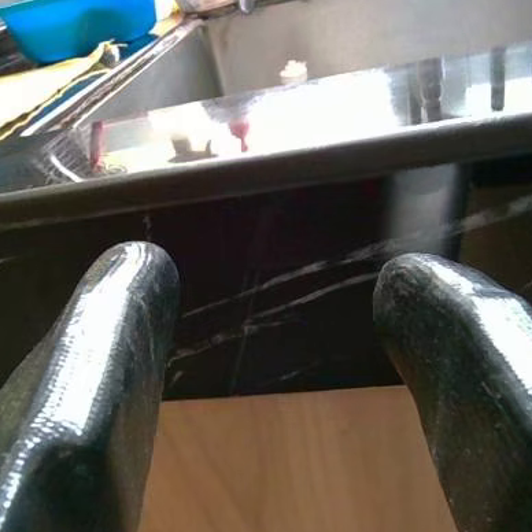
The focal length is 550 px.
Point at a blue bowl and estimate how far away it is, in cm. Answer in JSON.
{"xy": [56, 26], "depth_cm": 49.4}
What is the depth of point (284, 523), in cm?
32.0
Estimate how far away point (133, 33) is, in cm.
52.6
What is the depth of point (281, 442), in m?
0.281
